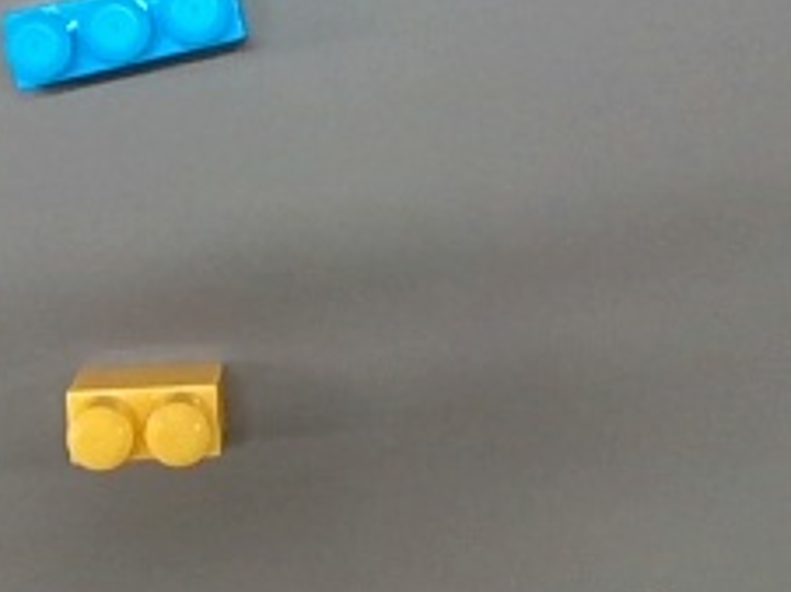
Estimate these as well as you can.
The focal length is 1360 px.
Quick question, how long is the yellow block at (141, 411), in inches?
I'd put the yellow block at (141, 411) at 2.5 in.
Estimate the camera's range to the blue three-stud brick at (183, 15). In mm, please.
It's roughly 537 mm from the lens.
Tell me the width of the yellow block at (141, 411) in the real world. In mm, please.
My estimate is 37 mm.
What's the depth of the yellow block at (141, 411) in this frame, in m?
It's 0.558 m away.
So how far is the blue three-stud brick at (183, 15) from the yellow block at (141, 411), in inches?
Straight line: 6.4 in.
